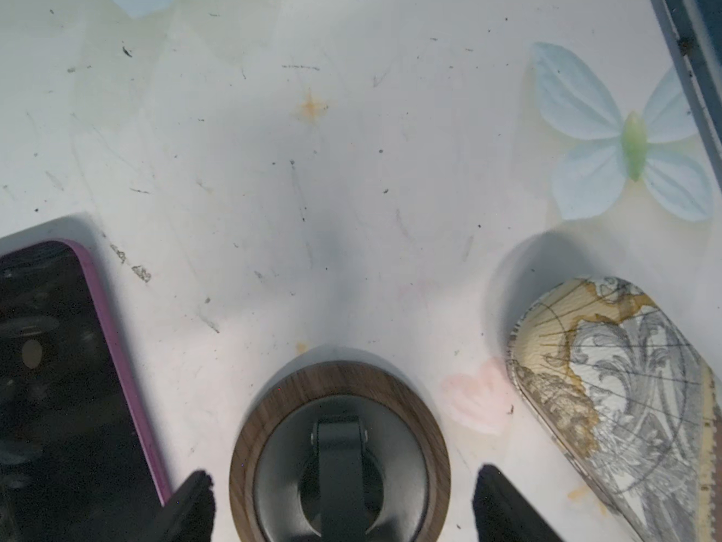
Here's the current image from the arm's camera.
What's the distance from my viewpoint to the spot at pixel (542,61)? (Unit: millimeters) The spot at pixel (542,61) sits about 190 mm away.
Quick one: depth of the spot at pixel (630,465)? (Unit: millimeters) I'd say 149 mm.
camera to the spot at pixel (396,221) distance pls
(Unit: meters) 0.173 m or so.
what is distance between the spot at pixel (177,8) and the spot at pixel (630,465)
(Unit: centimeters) 26.1 cm or so.
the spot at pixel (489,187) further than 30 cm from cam No.
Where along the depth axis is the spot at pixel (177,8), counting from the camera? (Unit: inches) 6.4 in, roughly.
